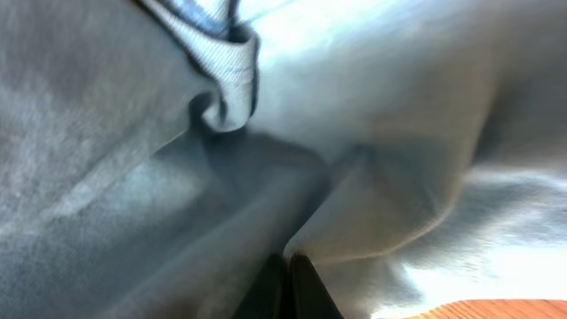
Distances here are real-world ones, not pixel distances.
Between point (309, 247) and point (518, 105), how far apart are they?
0.07 meters

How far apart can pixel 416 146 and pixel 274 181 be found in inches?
1.74

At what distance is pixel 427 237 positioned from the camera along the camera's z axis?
0.09 meters

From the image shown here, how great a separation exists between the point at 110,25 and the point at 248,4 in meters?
0.03

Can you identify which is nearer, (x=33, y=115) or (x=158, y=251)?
(x=33, y=115)

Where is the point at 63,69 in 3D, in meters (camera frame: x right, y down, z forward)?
(-0.048, -0.020, 0.068)

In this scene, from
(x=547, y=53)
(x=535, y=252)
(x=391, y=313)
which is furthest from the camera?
(x=391, y=313)

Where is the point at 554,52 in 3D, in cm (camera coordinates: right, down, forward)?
(5.4, -2.1, 6.0)

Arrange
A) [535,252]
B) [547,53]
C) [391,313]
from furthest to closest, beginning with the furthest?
[391,313] > [535,252] > [547,53]

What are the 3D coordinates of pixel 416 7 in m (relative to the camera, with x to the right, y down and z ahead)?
(0.029, -0.034, 0.068)

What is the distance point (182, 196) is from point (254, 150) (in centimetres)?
2.7

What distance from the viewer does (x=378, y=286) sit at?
0.339 ft

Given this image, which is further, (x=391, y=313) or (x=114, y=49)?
(x=391, y=313)

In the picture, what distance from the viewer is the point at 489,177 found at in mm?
80

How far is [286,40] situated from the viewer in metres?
0.09

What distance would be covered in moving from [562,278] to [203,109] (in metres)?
0.11

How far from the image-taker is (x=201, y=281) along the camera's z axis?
3.69 inches

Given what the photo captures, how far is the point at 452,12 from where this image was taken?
0.215ft

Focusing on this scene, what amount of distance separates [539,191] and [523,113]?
0.068 feet

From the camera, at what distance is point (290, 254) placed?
0.10 m

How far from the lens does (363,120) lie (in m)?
0.09

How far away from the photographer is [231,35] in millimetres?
88

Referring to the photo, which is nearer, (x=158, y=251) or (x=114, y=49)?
(x=114, y=49)
